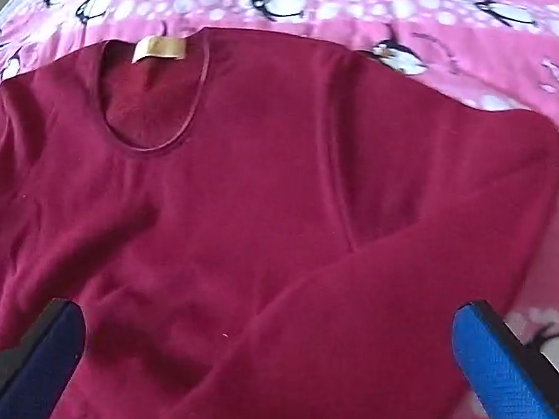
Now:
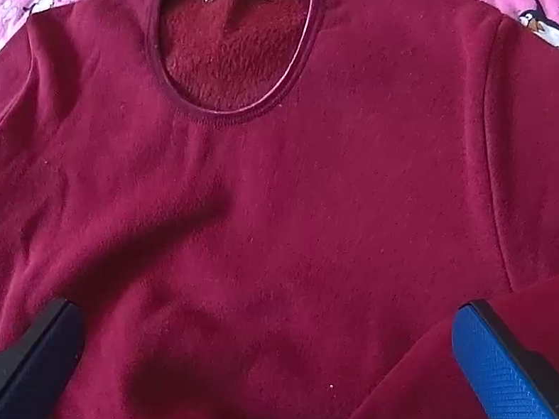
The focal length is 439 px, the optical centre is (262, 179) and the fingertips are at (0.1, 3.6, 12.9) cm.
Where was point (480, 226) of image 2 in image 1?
[329, 210]
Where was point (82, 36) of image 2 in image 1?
[43, 97]
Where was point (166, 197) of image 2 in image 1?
[112, 213]
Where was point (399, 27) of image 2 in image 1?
[270, 71]
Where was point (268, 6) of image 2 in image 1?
[177, 64]
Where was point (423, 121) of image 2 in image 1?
[289, 139]
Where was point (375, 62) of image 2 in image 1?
[253, 99]
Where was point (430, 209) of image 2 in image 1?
[294, 203]
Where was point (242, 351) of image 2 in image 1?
[166, 316]
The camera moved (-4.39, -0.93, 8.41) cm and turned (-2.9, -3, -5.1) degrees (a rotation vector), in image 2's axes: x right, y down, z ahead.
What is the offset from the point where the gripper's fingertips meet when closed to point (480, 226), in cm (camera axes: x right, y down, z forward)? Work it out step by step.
Same point in image 1: (329, 210)
Lens distortion: too large to triangulate
Estimated depth ≈ 18.1 cm
Right of the camera ≈ 9.9 cm
Down from the camera ≈ 2.1 cm
From the fingertips = (right, down, depth) - fingertips = (9.9, 2.1, 18.1) - (0.1, 3.6, 12.9) = (9.8, -1.5, 5.2) cm
Between the fingers? no
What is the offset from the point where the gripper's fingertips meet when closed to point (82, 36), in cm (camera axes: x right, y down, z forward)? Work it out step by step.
Same point in image 1: (43, 97)
Lens distortion: large, but it has little effect on this depth
Without the rotation = (43, 97) rotated by (2.9, 3, 5.1) degrees = (78, 58)
Parallax in y = 58 - 36 = 22 px
Pixels from centre = 58 - 179 = -121 px
Depth = (focal length · move down - pixels from centre · move ahead) / parallax = (439 · (-0.93) - (-121) · 8.41) / 22 = (-408.27 - (-1017.61)) / 22 = 609.34 / 22 = 27.7 cm
Right of the camera ≈ -12.6 cm
Down from the camera ≈ -10.1 cm
From the fingertips = (right, down, depth) - fingertips = (-12.6, -10.1, 27.7) - (0.1, 3.6, 12.9) = (-12.7, -13.7, 14.8) cm
Between the fingers? no
